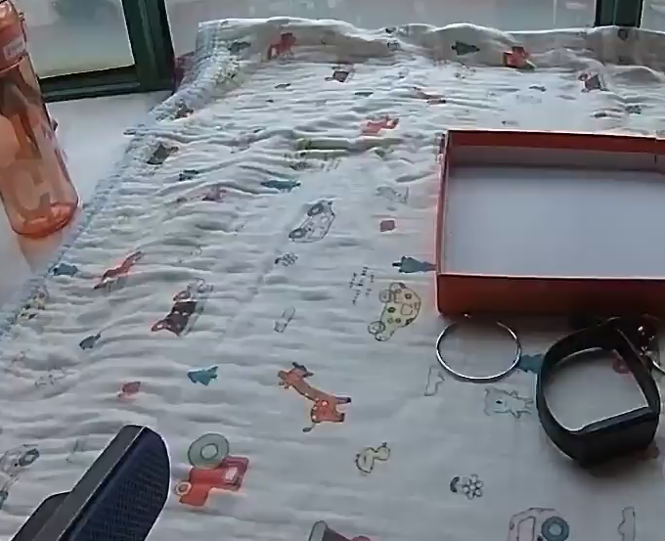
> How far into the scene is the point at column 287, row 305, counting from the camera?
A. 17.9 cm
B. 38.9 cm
B
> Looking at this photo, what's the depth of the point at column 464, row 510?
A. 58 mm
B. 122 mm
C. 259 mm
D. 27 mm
C
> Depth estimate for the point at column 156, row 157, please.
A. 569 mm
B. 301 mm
A
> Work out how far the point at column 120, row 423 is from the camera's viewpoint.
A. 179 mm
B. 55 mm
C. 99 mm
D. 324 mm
D
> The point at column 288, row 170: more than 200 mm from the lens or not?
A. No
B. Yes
B
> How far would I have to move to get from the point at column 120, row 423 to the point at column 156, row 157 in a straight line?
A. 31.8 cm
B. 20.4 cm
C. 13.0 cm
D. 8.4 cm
A
